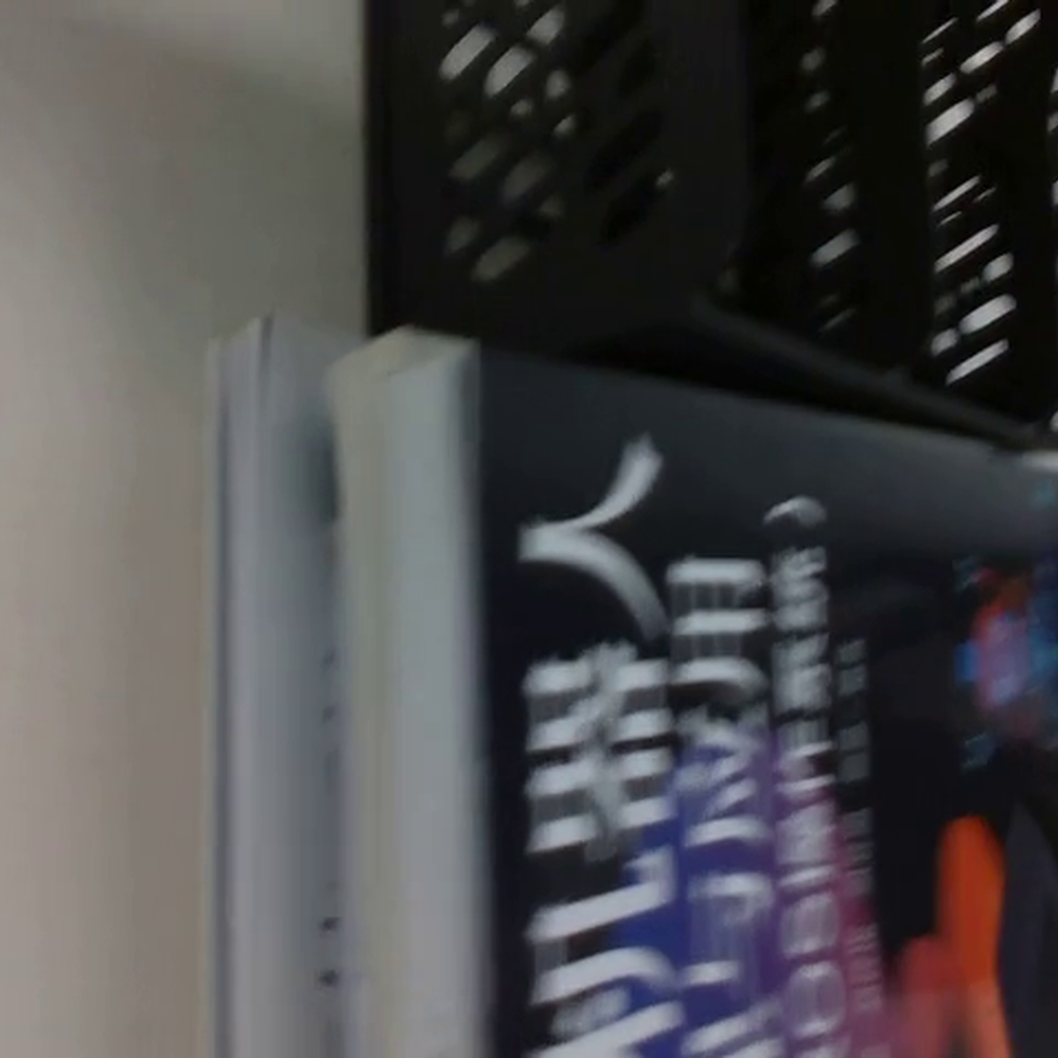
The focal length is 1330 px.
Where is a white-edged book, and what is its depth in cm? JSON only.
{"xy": [272, 706], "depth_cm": 21.7}
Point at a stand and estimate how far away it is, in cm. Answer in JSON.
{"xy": [776, 179], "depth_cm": 45.2}
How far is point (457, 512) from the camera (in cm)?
20.4
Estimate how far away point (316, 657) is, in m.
0.225
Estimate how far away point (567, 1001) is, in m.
0.209
